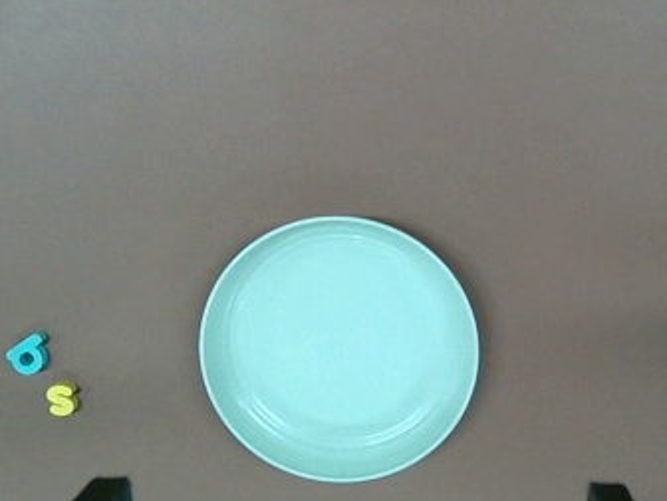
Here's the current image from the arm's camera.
the green plate seen at (x=340, y=346) z-depth (inches) = 22.5
viewer distance to the point at (x=268, y=315) (inches) = 22.5
range the point at (x=445, y=221) to the green plate seen at (x=340, y=346) (inches) = 4.8
the point at (x=330, y=333) z distance from camera (inches) = 22.5
real distance the point at (x=425, y=241) to the point at (x=580, y=388) (inches) = 6.3
depth of the point at (x=382, y=173) (inches) = 21.4
camera range to the point at (x=425, y=241) (inches) = 21.7
